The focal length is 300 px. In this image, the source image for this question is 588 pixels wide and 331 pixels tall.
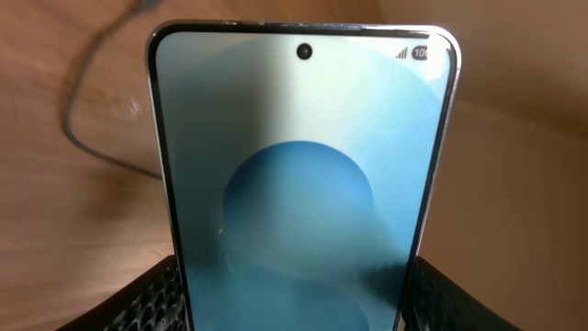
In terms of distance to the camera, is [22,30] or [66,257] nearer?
[22,30]

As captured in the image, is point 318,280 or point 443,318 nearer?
point 443,318

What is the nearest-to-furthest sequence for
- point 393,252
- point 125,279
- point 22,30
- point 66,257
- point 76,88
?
point 393,252
point 22,30
point 76,88
point 66,257
point 125,279

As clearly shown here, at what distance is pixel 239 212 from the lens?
0.08 metres

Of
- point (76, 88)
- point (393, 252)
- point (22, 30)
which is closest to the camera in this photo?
point (393, 252)

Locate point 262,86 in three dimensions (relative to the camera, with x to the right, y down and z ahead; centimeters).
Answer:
(-0.8, -1.9, 7.1)

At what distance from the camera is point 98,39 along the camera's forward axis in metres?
0.25

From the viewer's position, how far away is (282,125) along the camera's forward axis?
0.241 feet

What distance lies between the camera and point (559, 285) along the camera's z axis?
725mm

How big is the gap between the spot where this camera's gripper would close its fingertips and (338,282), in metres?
0.01

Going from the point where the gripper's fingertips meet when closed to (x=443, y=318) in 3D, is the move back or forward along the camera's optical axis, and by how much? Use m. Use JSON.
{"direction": "back", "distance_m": 0.025}

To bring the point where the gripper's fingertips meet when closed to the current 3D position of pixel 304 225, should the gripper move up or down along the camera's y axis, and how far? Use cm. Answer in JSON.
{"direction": "up", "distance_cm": 1.7}

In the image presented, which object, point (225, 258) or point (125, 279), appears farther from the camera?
point (125, 279)

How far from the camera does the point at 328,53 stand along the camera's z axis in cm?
6.8

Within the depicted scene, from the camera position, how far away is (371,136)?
0.07 meters

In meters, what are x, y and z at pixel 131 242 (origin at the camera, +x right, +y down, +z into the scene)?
(-0.207, 0.097, 0.376)

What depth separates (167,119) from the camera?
7.3 cm

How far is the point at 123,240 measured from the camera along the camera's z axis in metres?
0.36

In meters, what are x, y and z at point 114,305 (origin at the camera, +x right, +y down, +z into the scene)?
(-0.038, 0.029, 0.062)

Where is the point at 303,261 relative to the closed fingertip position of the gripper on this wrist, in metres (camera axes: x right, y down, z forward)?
(0.004, -0.006, -0.007)

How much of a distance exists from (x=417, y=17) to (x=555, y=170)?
0.56 m

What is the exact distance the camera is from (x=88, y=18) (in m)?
0.24

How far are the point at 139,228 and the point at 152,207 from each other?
0.101 ft

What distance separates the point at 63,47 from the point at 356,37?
0.882ft

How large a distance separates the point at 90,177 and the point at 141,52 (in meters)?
0.14

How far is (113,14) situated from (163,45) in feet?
0.81

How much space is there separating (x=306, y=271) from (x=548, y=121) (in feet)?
3.08
